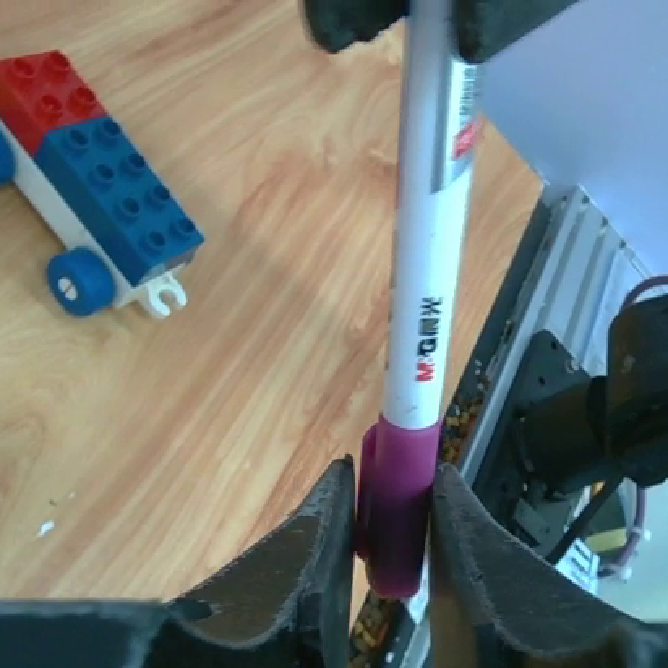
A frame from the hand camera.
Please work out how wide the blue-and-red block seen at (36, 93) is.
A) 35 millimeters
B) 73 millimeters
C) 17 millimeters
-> A
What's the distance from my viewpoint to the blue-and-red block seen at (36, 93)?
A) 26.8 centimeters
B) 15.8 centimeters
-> A
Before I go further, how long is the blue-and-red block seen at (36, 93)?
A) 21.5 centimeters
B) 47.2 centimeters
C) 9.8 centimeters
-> C
